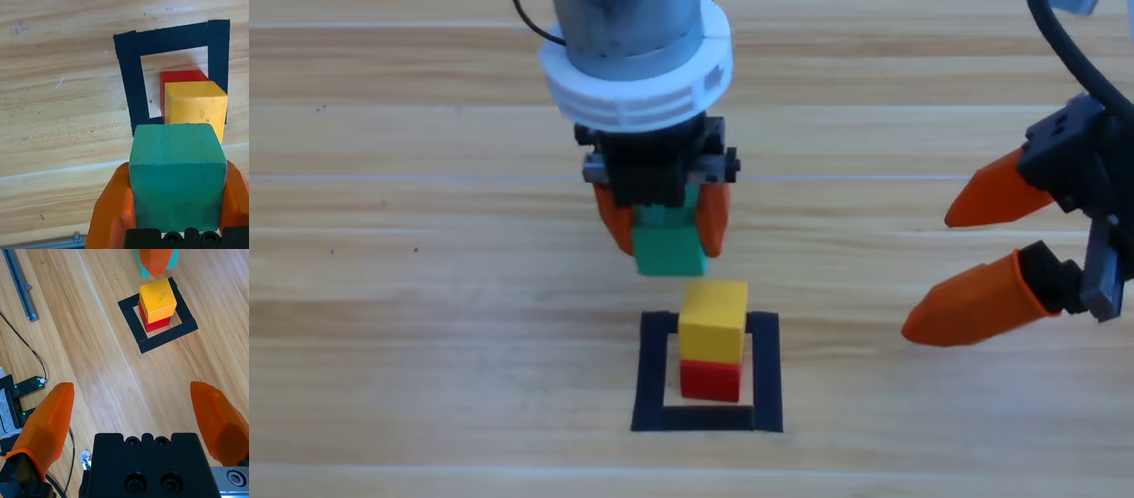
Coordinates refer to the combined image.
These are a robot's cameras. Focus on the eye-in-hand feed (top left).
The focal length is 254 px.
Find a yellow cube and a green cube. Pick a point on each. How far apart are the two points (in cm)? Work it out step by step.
Yellow cube: pixel (196, 107), depth ≈ 17.7 cm
Green cube: pixel (177, 177), depth ≈ 11.2 cm
Offset in the image plane ≈ 4.7 cm
Depth offset = 17.7 − 11.2 = 6.5 cm
Total distance = √(offset in the image plane² + depth offset²) = √(4.7² + 6.5²) = 8.0 cm
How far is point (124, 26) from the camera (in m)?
0.217
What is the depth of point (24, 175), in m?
0.292
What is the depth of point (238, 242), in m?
0.076
